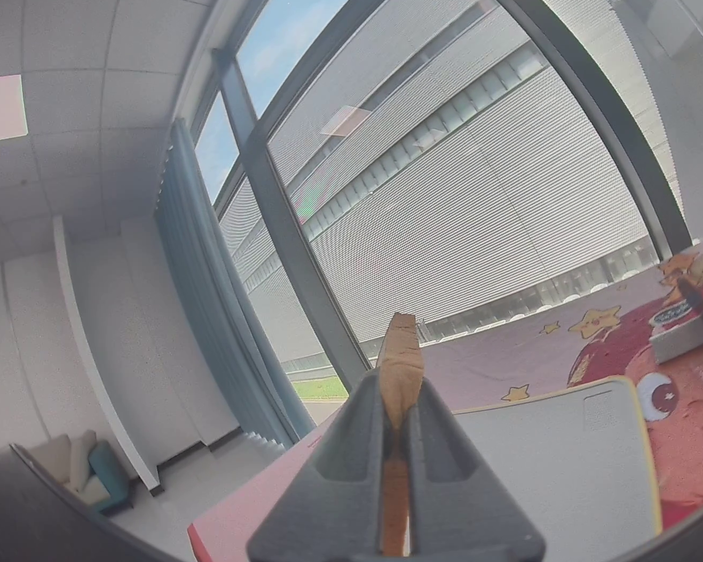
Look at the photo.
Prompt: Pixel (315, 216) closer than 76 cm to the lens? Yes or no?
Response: no

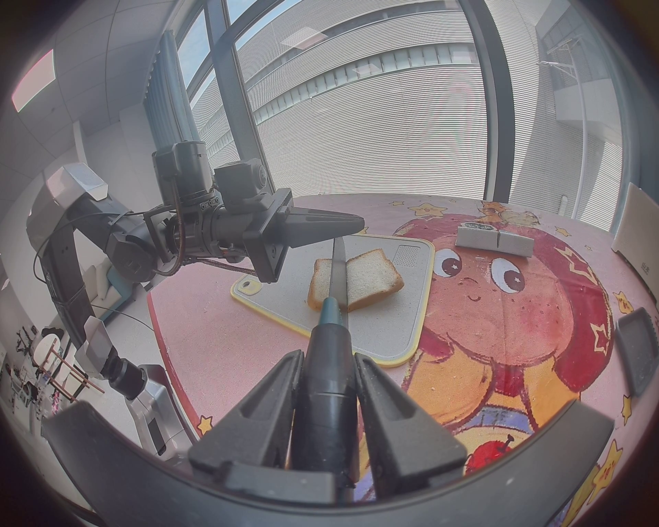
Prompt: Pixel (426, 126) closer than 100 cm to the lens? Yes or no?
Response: yes

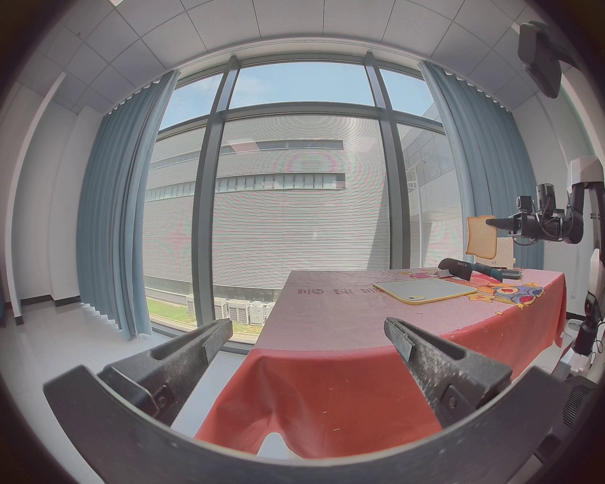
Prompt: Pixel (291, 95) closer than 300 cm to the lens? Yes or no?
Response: yes

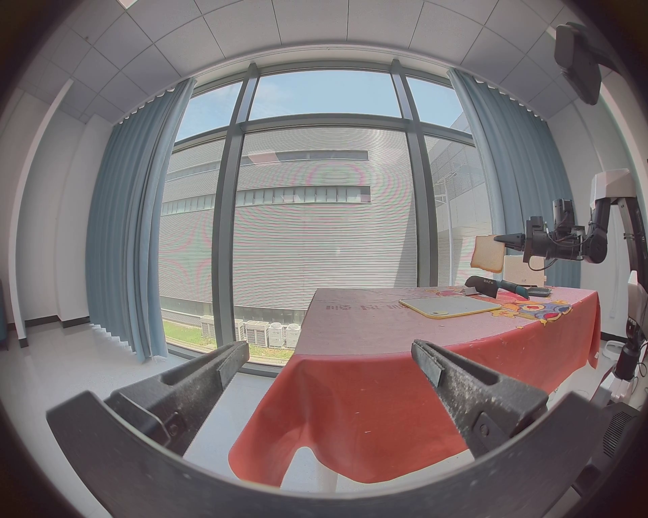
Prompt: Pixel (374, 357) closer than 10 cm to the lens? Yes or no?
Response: no

